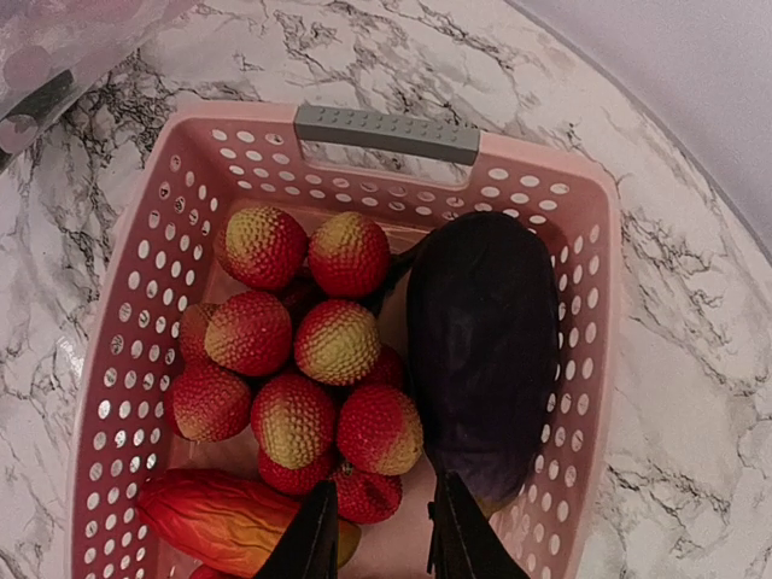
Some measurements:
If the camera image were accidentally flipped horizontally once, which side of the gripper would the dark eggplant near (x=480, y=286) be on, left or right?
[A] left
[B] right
A
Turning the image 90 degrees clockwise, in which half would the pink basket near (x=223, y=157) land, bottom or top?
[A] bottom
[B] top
B
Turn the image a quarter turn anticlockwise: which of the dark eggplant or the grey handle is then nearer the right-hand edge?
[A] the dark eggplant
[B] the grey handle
A
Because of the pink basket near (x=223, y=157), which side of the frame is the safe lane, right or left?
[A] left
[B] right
B
